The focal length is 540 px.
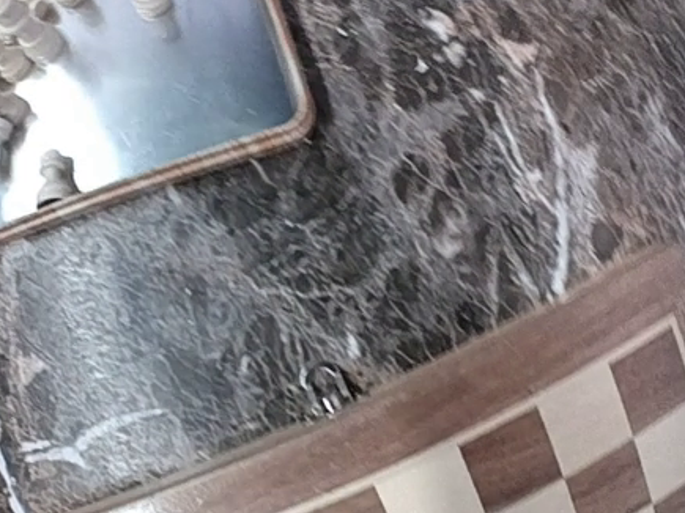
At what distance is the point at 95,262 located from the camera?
19.9 centimetres

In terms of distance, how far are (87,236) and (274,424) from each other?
0.345 ft

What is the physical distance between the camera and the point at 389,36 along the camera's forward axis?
0.693ft

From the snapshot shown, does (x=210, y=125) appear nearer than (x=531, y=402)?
No

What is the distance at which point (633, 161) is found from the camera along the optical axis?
0.682 feet

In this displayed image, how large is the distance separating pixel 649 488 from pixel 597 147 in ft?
0.45

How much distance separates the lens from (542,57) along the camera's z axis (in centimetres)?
21.2

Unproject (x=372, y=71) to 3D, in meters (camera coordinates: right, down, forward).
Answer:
(0.013, -0.074, 0.209)

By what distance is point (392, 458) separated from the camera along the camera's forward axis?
16.9 centimetres

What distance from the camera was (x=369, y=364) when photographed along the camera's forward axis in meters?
0.20

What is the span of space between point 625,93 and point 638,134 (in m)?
0.02

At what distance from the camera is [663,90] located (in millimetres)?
212

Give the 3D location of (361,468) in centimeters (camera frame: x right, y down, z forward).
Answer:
(0.7, 6.9, 16.9)

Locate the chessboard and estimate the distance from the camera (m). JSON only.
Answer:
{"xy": [540, 457], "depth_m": 0.170}

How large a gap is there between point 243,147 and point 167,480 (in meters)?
0.13

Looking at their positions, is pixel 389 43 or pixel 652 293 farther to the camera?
pixel 389 43

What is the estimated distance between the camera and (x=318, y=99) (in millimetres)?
208
